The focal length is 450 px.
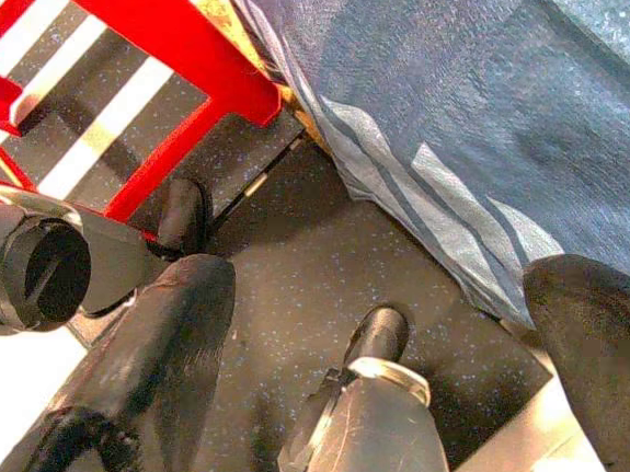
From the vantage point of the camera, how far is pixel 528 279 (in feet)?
0.328

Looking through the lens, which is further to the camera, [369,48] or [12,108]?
[12,108]

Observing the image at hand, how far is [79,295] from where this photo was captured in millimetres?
345

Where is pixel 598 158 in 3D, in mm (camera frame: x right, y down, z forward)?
(101, -28, 155)

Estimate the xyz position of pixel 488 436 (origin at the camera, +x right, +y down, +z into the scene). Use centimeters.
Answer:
(23.9, 27.7, 61.1)

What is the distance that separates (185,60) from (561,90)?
388 mm

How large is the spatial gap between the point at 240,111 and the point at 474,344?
442 millimetres

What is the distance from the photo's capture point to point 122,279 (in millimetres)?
431

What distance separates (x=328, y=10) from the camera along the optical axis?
0.725 feet

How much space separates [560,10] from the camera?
0.121m

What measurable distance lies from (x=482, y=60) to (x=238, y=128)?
0.534 metres

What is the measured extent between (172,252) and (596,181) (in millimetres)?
536

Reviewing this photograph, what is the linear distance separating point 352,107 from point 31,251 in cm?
23.0

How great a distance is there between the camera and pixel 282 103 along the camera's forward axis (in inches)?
25.48

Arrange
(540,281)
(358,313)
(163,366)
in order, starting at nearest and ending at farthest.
(163,366) → (540,281) → (358,313)

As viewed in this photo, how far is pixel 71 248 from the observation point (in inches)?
13.15

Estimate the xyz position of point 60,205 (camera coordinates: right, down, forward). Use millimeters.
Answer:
(-202, -24, 352)

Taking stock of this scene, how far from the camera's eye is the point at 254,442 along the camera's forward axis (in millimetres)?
663

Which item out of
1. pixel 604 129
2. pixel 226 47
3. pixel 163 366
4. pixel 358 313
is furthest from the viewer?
pixel 358 313

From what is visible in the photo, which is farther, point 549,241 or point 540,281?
point 549,241

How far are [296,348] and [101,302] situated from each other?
1.020 ft

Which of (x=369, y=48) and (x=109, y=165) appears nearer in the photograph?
(x=369, y=48)

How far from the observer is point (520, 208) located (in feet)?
0.735
